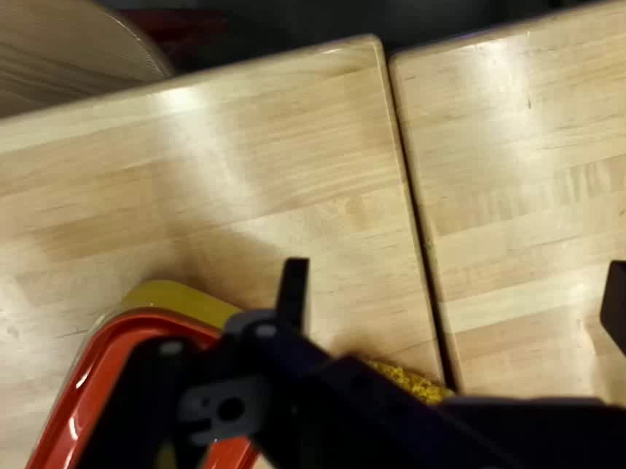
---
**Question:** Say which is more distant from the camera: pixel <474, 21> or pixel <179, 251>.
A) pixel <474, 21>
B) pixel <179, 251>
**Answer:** A)

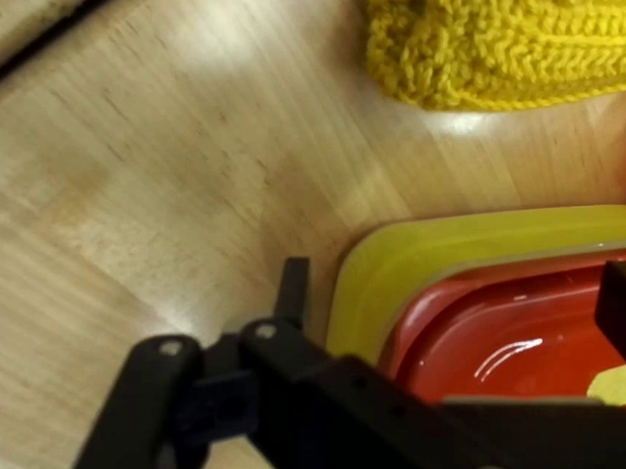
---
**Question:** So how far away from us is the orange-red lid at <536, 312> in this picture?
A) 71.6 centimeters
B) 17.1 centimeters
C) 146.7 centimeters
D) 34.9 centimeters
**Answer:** B)

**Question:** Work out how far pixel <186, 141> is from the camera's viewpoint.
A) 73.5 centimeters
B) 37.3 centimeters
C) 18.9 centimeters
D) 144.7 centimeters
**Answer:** C)

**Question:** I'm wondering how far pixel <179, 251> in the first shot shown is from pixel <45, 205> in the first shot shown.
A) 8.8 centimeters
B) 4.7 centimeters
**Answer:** A)

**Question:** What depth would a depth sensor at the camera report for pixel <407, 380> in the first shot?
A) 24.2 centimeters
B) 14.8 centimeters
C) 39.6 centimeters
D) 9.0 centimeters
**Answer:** C)

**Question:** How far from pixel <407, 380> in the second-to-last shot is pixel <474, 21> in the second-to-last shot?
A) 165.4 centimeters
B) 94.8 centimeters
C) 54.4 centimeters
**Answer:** B)

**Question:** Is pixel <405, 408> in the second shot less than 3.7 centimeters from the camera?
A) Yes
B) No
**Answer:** B)

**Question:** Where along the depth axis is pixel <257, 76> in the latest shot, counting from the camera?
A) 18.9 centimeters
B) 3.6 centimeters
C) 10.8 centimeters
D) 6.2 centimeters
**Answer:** A)

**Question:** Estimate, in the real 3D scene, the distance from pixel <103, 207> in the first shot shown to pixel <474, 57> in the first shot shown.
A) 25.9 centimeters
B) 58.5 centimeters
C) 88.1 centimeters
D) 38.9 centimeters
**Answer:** A)

